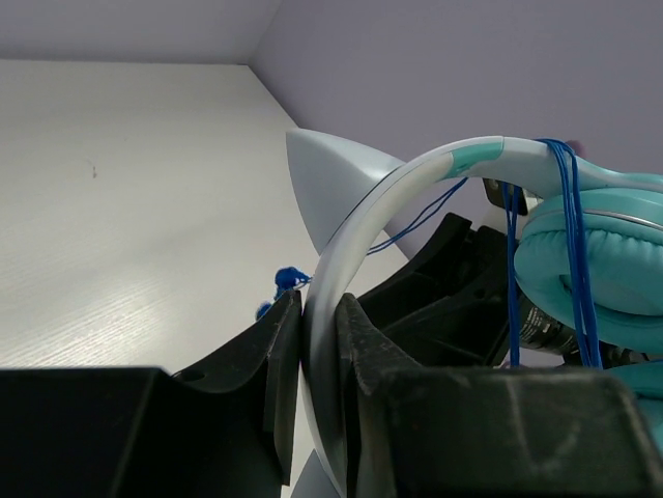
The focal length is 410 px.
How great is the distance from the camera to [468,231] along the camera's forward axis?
298 mm

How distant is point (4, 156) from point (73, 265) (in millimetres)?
147

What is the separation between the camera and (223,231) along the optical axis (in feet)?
1.868

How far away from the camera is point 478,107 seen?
68.4 centimetres

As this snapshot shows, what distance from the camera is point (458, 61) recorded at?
67.2 centimetres

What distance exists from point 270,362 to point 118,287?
0.416 metres

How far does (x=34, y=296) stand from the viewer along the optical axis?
382 mm

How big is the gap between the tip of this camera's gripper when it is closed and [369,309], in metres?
0.139

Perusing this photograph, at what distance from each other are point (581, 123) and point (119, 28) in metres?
0.710

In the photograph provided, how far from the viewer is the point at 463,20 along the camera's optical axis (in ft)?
2.120

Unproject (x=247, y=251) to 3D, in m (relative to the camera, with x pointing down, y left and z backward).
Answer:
(-0.005, 0.124, -0.576)

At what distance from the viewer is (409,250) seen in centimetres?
83.8

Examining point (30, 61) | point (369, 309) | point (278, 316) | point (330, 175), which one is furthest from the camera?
point (30, 61)

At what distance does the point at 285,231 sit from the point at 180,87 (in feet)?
1.020

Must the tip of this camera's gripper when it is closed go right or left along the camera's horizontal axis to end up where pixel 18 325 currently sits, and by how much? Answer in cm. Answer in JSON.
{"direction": "left", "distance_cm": 28.0}

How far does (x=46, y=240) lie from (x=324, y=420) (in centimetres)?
42.4

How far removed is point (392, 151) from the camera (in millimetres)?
787

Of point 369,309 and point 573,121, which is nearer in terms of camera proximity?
point 369,309

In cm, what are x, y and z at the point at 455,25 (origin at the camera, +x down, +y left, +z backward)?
(-37.4, -19.7, -65.5)

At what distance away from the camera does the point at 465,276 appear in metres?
0.292

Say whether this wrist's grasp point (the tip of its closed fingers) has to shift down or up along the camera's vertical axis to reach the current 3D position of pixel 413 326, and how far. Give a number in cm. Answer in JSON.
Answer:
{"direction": "down", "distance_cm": 2.7}

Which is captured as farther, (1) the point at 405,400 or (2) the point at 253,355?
(2) the point at 253,355

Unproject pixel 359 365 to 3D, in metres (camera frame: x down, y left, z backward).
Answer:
(0.022, -0.005, -0.080)

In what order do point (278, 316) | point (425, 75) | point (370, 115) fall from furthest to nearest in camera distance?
1. point (370, 115)
2. point (425, 75)
3. point (278, 316)

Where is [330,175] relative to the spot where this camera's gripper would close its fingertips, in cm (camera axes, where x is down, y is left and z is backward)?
(-4.5, -0.5, 0.0)

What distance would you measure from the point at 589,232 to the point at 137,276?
17.43 inches

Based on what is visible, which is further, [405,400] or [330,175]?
[330,175]
